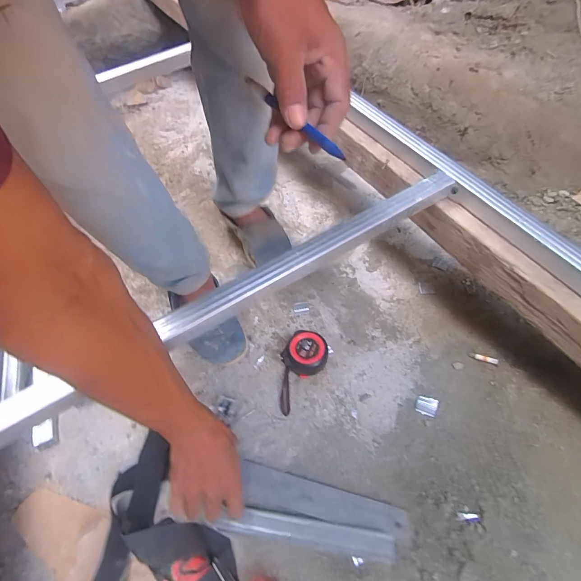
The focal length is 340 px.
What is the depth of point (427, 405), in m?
0.530
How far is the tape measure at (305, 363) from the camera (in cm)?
55.9
